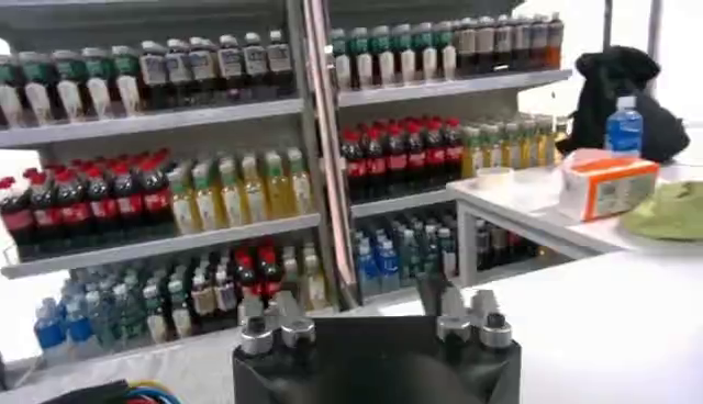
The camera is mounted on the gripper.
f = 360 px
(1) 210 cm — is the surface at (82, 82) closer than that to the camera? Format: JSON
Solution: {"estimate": true}
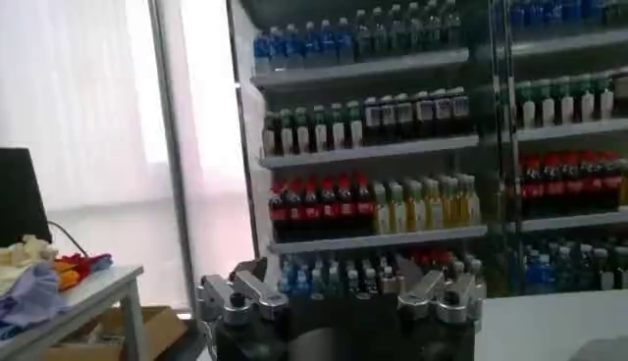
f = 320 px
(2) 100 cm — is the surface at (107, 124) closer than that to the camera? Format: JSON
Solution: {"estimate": false}
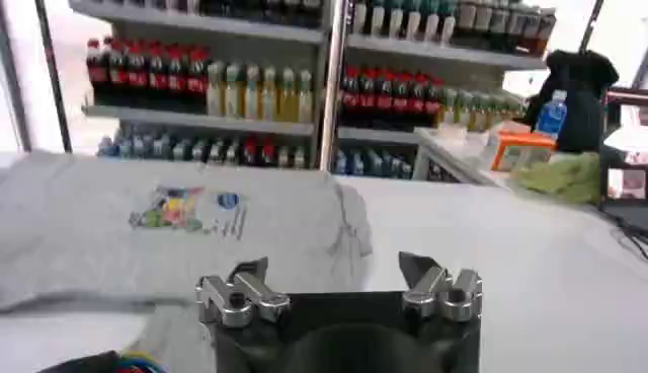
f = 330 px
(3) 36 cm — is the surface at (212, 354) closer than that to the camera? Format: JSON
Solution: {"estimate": true}
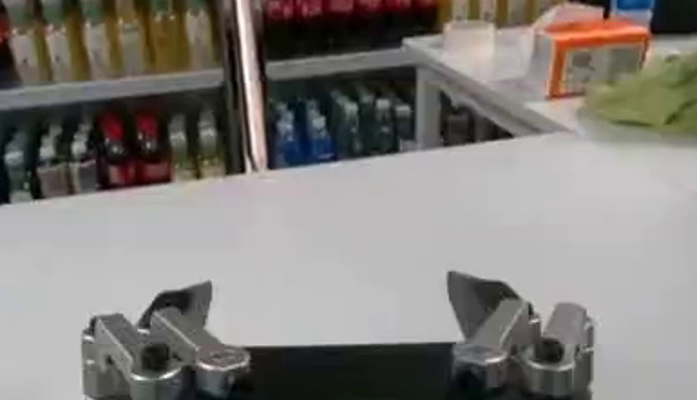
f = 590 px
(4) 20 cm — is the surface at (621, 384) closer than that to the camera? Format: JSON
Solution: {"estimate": false}
